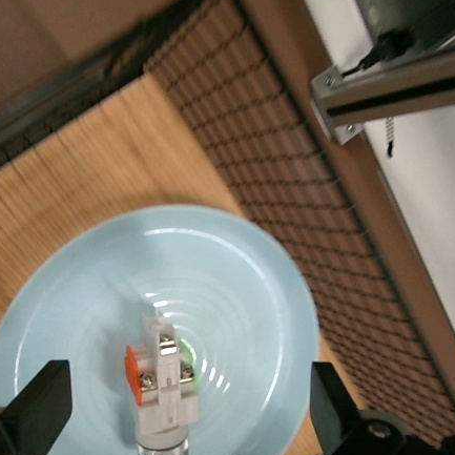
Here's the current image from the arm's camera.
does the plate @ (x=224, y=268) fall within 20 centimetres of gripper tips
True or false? True
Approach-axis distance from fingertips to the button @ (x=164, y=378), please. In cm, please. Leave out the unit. 3.2
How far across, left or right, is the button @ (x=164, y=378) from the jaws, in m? left 0.015
